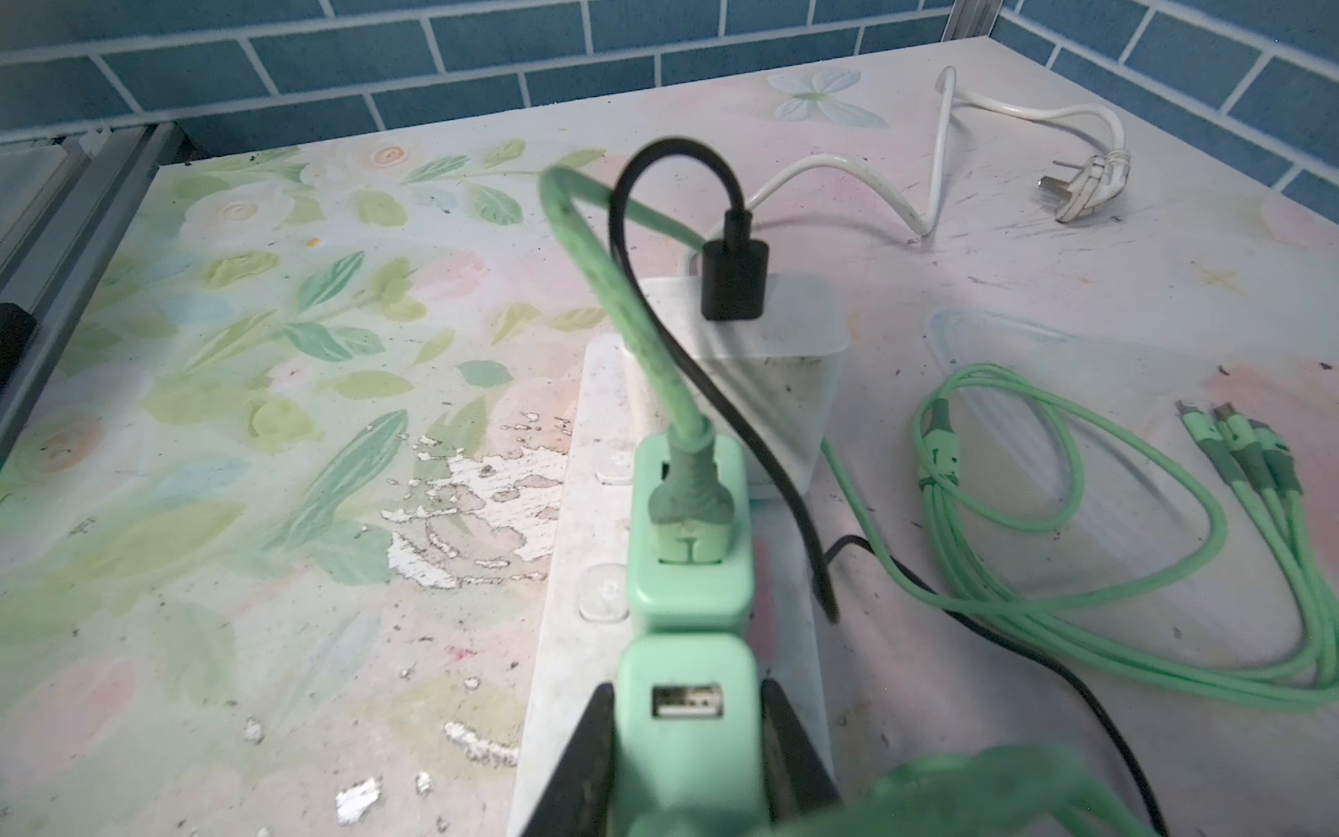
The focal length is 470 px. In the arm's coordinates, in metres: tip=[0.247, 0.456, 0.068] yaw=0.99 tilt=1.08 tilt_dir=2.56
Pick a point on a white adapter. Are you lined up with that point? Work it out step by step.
White adapter: at (768, 347)
Where the gripper would land, going straight down: (675, 707)
Offset right in the picture ~ 0.021 m
Offset up in the picture ~ 0.063 m
Picture right, in the arm's axes = (cos(yaw), sin(yaw)) = (cos(0.99), sin(0.99)) = (0.549, 0.836)
Picture up, in the arm's axes = (-sin(yaw), cos(yaw)) = (-0.836, 0.549)
Move = offset right * picture right + offset up * picture up = 0.021 * (0.549, 0.836) + 0.063 * (-0.836, 0.549) = (-0.041, 0.052) m
New position = tip + move = (0.247, 0.456) + (-0.041, 0.052) = (0.206, 0.508) m
Length of the move = sqrt((-0.041)**2 + 0.052**2) = 0.066 m
Lined up (within 0.02 m)? 0.066 >= 0.02, so no
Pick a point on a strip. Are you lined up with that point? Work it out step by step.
Strip: at (573, 681)
Where the gripper would land, going straight down: (675, 707)
Offset right in the picture ~ -0.026 m
Offset up in the picture ~ 0.008 m
Picture right, in the arm's axes = (cos(yaw), sin(yaw)) = (cos(0.99), sin(0.99)) = (0.549, 0.836)
Picture up, in the arm's axes = (-sin(yaw), cos(yaw)) = (-0.836, 0.549)
Move = offset right * picture right + offset up * picture up = -0.026 * (0.549, 0.836) + 0.008 * (-0.836, 0.549) = (-0.021, -0.017) m
New position = tip + move = (0.247, 0.456) + (-0.021, -0.017) = (0.226, 0.439) m
Length of the move = sqrt((-0.021)**2 + (-0.017)**2) = 0.027 m
Lined up (within 0.02 m)? 0.027 >= 0.02, so no
